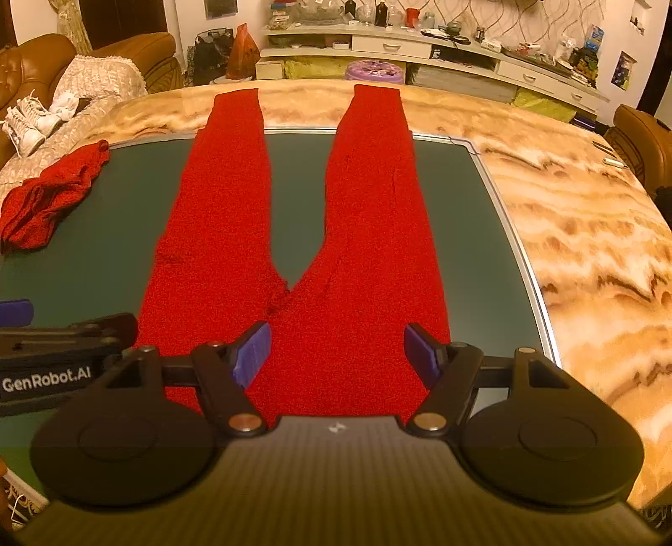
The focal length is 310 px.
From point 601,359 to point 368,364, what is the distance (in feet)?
0.956

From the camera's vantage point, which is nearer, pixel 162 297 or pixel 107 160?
pixel 162 297

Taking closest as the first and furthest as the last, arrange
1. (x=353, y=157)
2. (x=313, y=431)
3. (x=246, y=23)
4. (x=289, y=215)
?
1. (x=313, y=431)
2. (x=289, y=215)
3. (x=353, y=157)
4. (x=246, y=23)

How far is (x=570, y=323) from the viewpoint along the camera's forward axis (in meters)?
0.293

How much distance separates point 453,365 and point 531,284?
294 millimetres

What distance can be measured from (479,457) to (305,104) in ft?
2.069

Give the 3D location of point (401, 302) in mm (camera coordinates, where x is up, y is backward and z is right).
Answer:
(-43, -288, 56)

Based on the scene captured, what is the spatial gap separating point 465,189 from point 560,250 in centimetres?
16.5

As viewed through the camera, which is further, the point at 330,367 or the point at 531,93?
the point at 531,93

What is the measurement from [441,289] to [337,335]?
0.377 feet

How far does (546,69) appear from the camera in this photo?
147.7 centimetres

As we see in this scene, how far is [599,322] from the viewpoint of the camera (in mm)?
292

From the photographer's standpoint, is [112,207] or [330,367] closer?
[330,367]

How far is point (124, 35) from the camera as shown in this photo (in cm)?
154.4

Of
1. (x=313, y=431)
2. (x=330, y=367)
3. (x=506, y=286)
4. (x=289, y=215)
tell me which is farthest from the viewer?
(x=289, y=215)

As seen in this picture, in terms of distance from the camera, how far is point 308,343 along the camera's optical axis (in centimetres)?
25.8

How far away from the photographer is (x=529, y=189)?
0.440 metres

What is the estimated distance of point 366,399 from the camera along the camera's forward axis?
23.2 cm

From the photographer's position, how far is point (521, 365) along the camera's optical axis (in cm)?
7.4

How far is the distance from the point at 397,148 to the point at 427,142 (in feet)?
0.211

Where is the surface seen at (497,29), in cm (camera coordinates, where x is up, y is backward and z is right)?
(160.7, -156.4, 110.7)

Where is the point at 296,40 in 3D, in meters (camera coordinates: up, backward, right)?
(1.351, -1.605, -0.277)

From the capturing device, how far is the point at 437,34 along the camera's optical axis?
149.6 centimetres
